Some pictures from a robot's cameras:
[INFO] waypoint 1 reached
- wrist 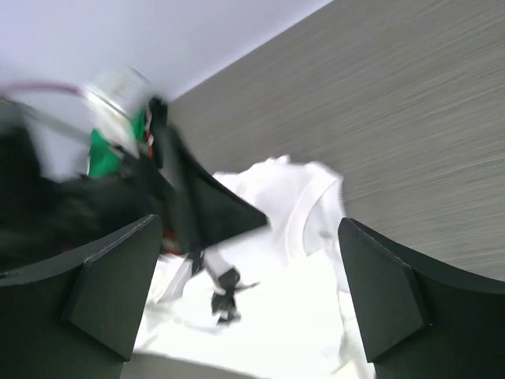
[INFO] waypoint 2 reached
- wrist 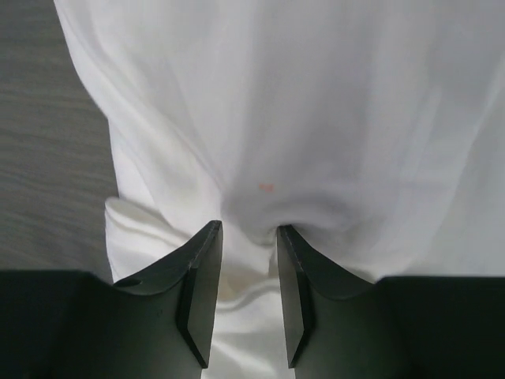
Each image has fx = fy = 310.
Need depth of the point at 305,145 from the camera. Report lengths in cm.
around 13.3 cm
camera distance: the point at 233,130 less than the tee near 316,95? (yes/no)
no
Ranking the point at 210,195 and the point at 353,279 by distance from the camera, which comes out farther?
the point at 210,195
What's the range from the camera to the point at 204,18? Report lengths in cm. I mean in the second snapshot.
around 12.7 cm
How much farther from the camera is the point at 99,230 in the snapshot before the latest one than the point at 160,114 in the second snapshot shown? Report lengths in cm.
6.9 cm
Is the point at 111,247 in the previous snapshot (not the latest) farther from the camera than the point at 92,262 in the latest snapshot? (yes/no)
no
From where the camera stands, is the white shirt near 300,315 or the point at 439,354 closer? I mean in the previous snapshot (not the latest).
the point at 439,354
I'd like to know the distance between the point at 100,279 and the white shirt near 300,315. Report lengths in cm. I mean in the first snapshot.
around 38.5 cm
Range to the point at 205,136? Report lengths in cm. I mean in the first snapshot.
around 69.4 cm
